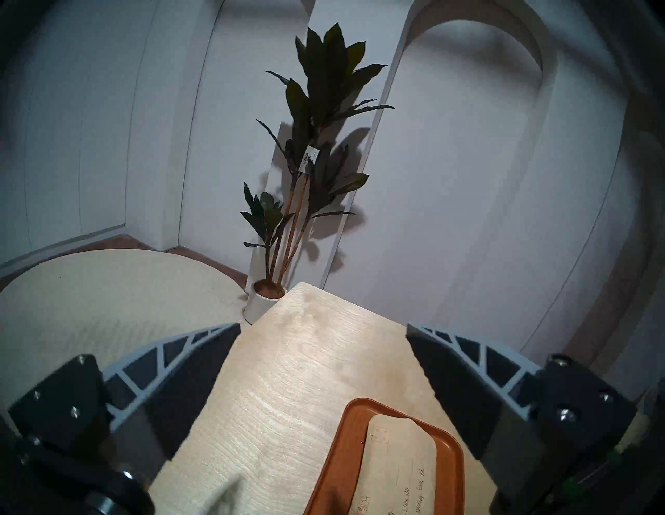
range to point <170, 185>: 168 cm
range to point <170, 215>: 180 cm
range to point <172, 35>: 127 cm
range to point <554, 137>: 101 cm
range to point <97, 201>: 150 cm
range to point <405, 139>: 137 cm
